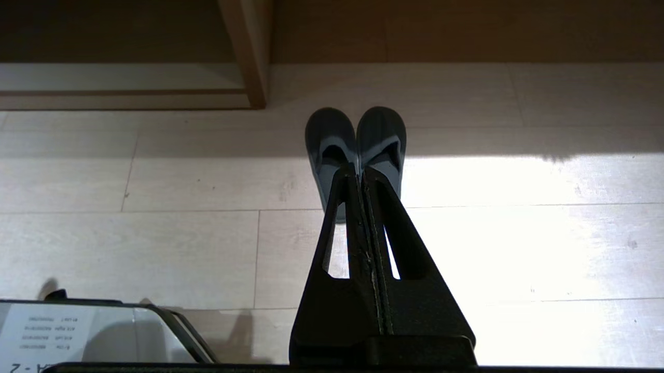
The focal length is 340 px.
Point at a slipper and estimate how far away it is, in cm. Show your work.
Pixel: (328, 132)
Opposite edges: (310, 162), (356, 151)
Apparent size = sqrt((356 - 310)^2 + (162 - 151)^2) = 47 px
Actual size: about 10.5 cm
Distance = focal length * actual size / apparent size = 340 * 10.5 / 47 = 76.0 cm
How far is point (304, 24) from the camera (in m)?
0.906
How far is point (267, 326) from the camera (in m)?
0.631
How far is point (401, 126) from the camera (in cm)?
77.2
